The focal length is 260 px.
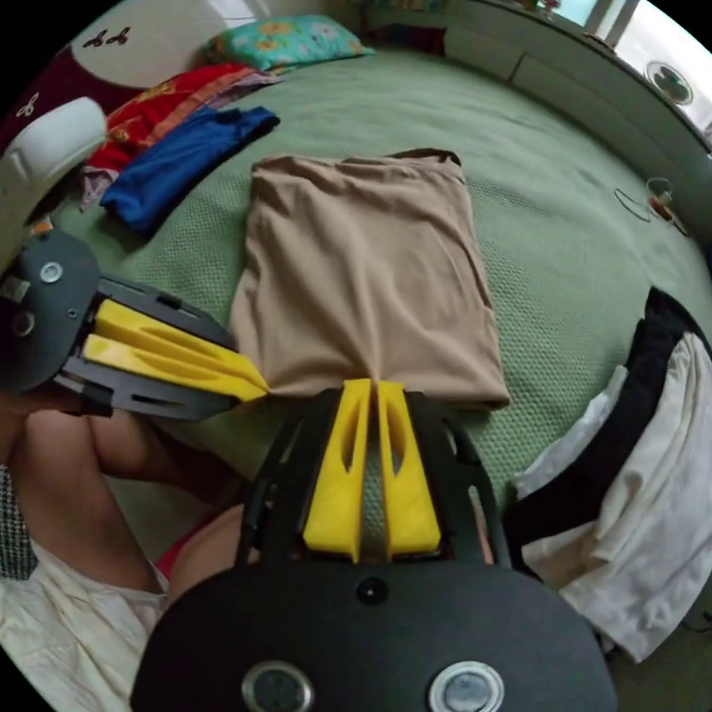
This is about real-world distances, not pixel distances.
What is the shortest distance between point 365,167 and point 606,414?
1.293 feet

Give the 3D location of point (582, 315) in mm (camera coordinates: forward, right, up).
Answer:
(261, 290, 64)

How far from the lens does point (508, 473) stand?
20.8 centimetres

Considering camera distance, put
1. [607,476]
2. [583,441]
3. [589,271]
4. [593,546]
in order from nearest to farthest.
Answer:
[593,546]
[607,476]
[583,441]
[589,271]

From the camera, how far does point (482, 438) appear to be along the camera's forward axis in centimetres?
22.4

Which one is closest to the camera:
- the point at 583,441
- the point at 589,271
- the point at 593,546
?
the point at 593,546

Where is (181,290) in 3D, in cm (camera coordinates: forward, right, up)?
(29.8, -22.6, 9.0)

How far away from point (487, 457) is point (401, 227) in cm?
26.1

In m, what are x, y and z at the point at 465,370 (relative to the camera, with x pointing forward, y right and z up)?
(0.225, 0.099, -0.011)

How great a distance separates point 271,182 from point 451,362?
307mm

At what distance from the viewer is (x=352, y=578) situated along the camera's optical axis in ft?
0.135

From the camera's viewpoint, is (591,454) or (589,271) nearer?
(591,454)

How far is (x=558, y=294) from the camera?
27.3 cm

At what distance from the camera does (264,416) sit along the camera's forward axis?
0.236 meters

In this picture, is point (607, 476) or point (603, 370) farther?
point (603, 370)

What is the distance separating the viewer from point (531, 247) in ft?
0.984

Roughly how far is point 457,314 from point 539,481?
176 mm

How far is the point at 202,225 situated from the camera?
0.325 m

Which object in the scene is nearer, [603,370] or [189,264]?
[603,370]

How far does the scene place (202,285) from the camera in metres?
0.292

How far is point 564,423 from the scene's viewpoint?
221 mm

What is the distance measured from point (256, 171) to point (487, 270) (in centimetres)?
33.7

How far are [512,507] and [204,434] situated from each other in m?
0.310
